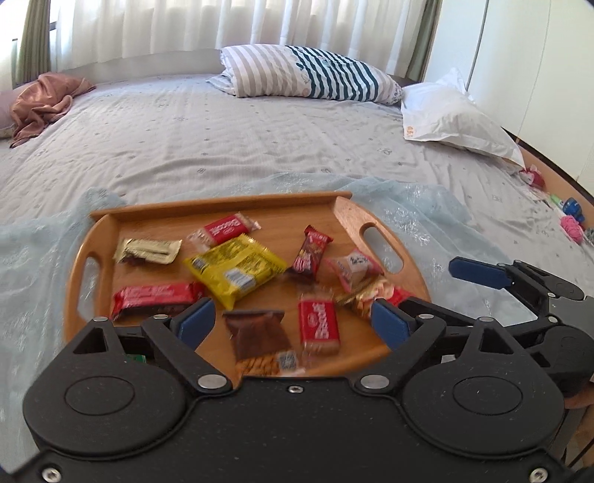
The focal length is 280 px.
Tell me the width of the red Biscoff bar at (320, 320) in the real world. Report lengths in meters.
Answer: 0.035 m wide.
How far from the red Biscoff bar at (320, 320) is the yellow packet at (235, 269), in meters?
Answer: Around 0.094 m, point to point.
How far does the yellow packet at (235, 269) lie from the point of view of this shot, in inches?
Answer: It's about 10.3 in away.
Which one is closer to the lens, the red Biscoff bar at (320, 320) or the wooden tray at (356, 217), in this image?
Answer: It looks like the red Biscoff bar is nearer.
